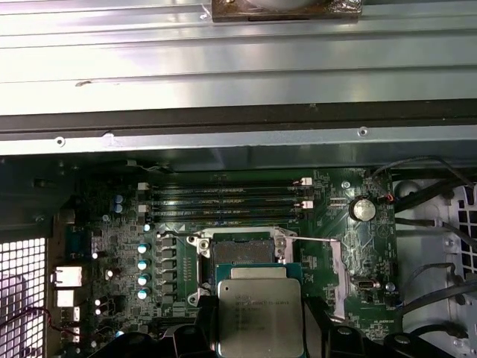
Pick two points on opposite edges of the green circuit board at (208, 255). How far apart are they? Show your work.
Real span: about 27.2 cm
Opposite edges: (105, 257), (395, 253)
Span in pixels = sqrt((395 - 105)^2 + (257 - 253)^2) = 290 px
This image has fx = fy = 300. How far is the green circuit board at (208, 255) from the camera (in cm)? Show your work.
Depth = focal length * real span / span in pixels = 300 * 27.2 / 290 = 28.1 cm
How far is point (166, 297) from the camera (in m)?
0.27
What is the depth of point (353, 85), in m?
0.31
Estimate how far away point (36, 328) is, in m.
0.23
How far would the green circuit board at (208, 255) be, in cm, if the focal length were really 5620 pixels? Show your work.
Depth = focal length * real span / span in pixels = 5620 * 27.2 / 290 = 527.1 cm
